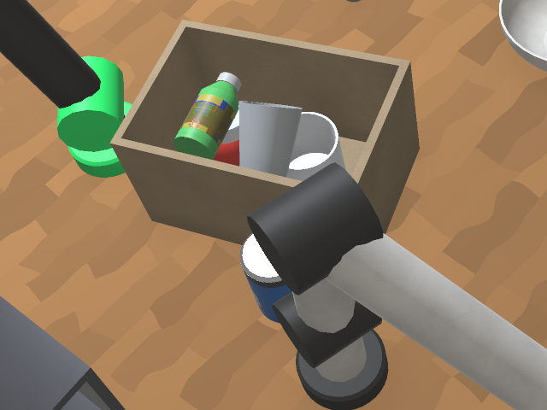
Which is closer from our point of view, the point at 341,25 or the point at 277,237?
the point at 277,237

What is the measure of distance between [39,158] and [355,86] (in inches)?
18.63

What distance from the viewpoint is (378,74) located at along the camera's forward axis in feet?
3.758

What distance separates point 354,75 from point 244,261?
10.52 inches

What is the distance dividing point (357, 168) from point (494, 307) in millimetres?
235

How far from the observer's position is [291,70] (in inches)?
47.47

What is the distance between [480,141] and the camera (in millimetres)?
1245

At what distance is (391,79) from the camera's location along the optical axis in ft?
3.751

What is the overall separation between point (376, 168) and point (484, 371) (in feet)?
1.097

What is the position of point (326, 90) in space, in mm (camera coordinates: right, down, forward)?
(65, -143, 1212)

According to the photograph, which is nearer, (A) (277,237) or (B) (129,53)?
(A) (277,237)

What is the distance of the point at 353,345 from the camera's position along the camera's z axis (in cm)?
100.9

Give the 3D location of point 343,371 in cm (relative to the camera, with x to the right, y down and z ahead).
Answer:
(7.5, 17.9, 104.1)

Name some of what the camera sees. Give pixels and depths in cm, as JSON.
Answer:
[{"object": "bottle", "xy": [209, 118], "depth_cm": 115.9}]

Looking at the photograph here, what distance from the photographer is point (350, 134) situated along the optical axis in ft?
4.175

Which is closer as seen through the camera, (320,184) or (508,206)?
(320,184)

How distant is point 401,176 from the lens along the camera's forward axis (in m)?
1.201

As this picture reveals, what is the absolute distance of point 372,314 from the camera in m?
0.966
